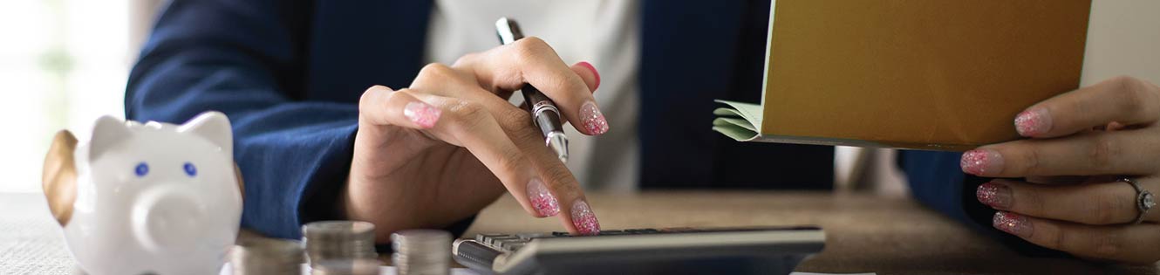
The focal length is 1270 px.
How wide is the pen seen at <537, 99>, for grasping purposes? 0.011 m
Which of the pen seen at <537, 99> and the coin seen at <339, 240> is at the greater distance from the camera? The pen
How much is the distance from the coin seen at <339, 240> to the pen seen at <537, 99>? 0.160 m
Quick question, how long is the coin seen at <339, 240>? 0.029 m
